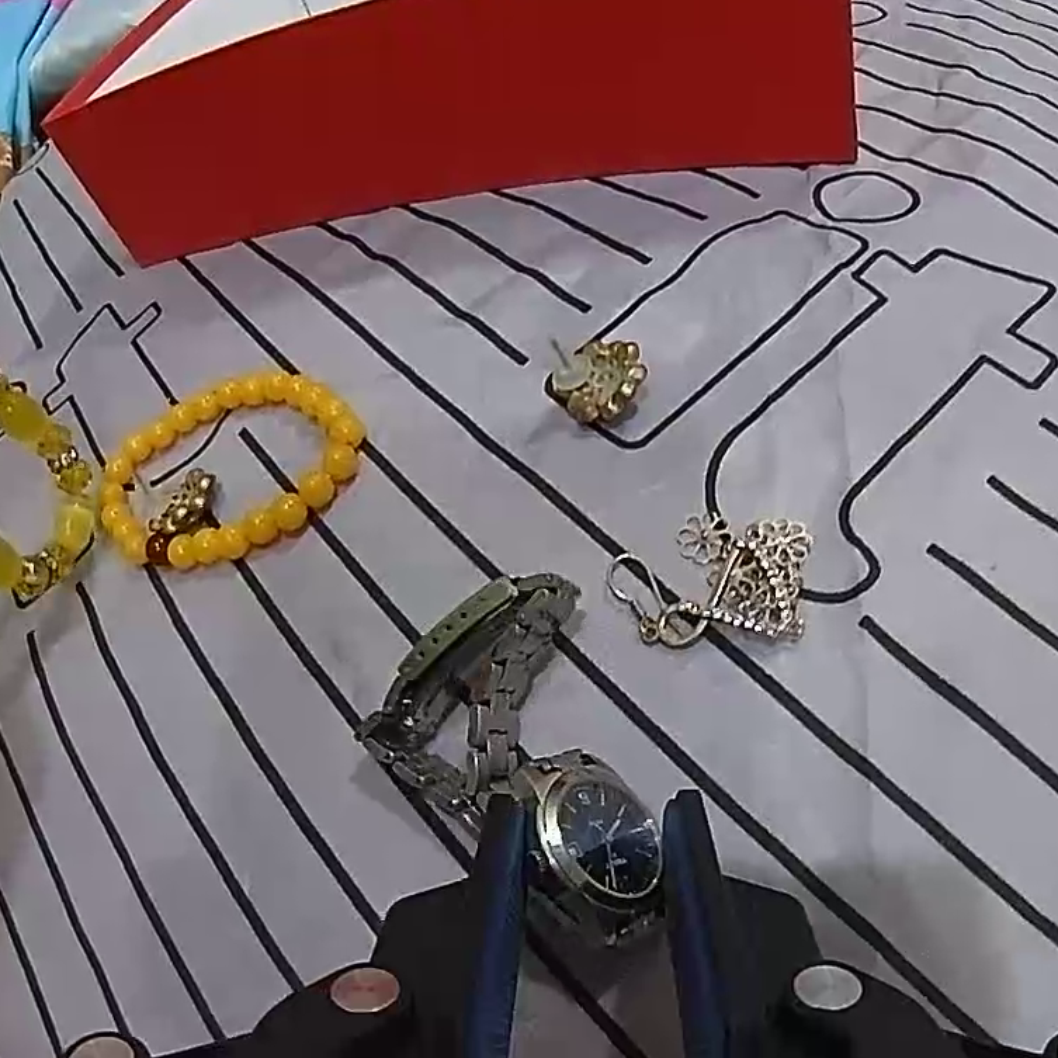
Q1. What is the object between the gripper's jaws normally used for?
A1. It is normally worn on the wrist to tell the time.

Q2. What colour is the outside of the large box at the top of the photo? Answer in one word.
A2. Red

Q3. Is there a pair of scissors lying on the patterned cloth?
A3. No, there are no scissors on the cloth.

Q4. Any idea how wide the flower ear stud seen at column 595, row 377 is?
A4. Approx. 1.7 cm

Q5. If I'm looking through this camera, how far away is the flower ear stud seen at column 595, row 377?
A5. Approx. 17.3 cm

Q6. What's the camera depth reading for the silver watch seen at column 595, row 854?
A6. Approx. 11.7 cm

Q7. Which is nearer in depth, the red box seen at column 482, row 75 or the filigree earring seen at column 735, row 573?
A7. The filigree earring

